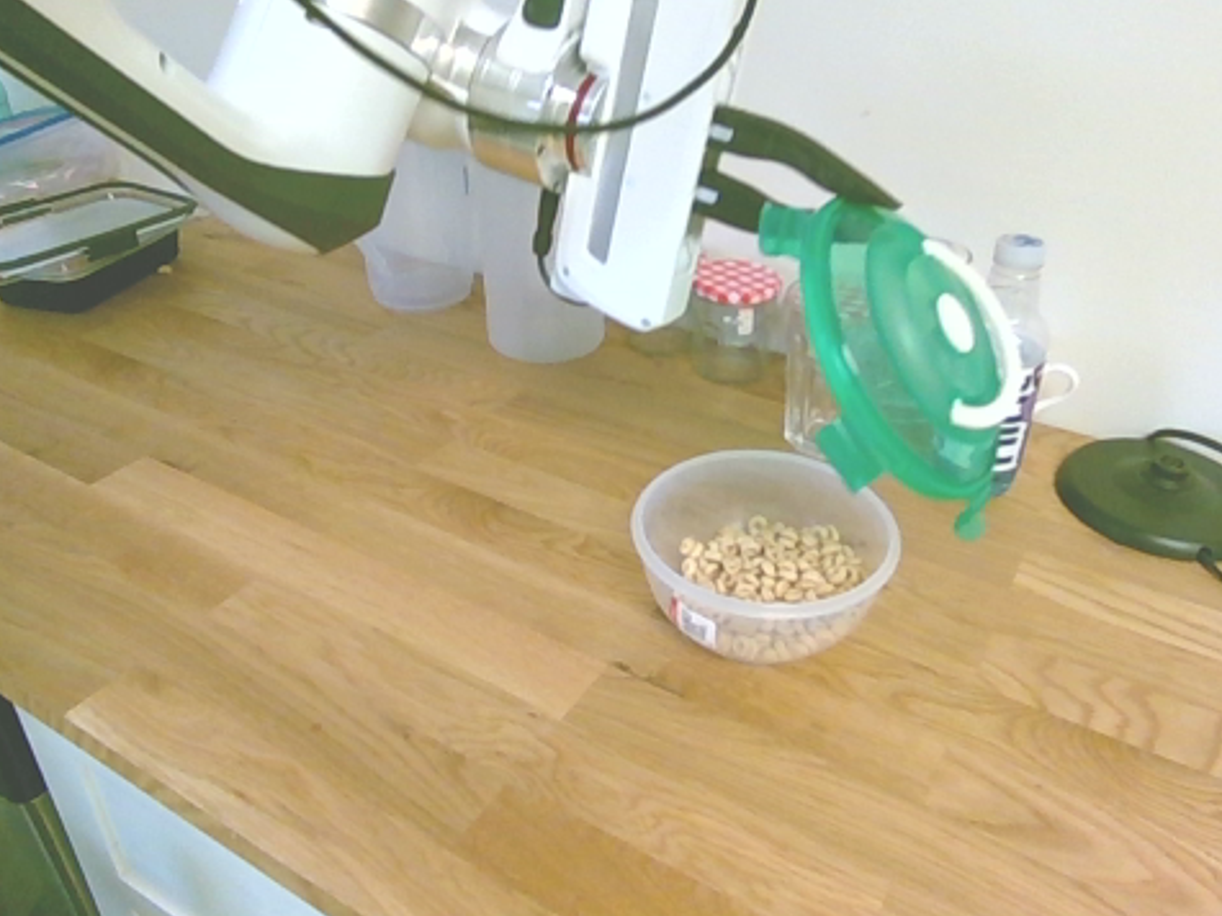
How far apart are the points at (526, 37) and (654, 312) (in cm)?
15.8
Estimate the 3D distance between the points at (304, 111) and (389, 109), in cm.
4.3
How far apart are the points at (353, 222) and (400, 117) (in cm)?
5.8
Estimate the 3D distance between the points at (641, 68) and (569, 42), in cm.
3.9
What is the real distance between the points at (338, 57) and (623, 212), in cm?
16.2
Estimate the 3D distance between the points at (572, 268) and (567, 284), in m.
0.01
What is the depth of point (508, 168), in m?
0.55
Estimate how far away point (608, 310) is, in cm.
56.8
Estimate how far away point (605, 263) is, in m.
0.56
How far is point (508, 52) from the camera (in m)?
0.52
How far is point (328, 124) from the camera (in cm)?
47.4
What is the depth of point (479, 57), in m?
0.53
